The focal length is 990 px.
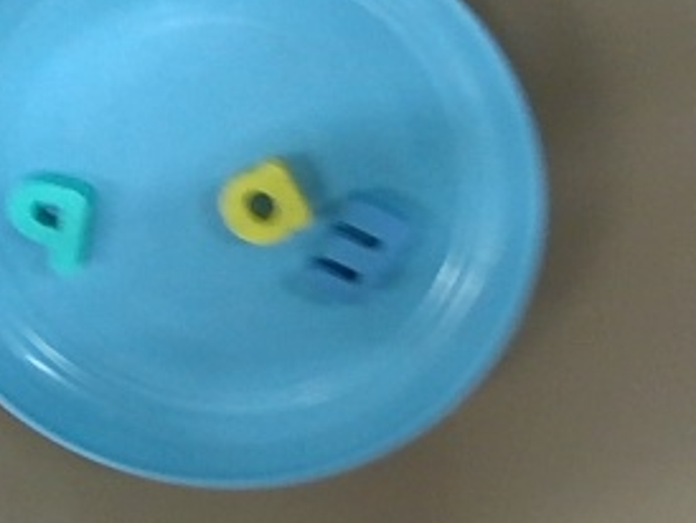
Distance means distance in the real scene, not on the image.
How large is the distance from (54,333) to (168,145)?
0.076m

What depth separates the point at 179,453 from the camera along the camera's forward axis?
34.4 cm

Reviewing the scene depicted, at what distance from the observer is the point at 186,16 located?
0.292 meters

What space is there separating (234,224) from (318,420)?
7.8cm

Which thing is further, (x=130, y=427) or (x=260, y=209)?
(x=130, y=427)

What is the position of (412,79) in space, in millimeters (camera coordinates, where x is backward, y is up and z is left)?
(-298, 55, -20)

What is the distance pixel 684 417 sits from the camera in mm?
364

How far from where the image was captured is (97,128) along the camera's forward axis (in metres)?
0.306

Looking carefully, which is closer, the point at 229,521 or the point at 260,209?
the point at 260,209

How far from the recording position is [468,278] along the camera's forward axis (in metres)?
0.323

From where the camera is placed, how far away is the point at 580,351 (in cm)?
35.1

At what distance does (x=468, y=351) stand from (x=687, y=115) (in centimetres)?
10.4

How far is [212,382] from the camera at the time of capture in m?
0.343

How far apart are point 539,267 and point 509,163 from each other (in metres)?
0.051

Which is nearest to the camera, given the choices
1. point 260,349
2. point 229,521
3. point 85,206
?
point 85,206

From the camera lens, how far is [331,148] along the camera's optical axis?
12.22 inches

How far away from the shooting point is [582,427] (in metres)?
0.365

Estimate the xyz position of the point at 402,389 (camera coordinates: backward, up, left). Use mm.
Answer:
(-337, -43, -18)

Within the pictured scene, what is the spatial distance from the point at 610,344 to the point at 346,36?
0.146 m

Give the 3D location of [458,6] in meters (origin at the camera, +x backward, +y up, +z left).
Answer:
(-0.270, 0.071, -0.031)

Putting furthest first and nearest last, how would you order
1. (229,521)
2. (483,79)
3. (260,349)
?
(229,521), (260,349), (483,79)

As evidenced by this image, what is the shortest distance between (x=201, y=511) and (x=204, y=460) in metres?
0.042

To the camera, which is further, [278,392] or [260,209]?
[278,392]
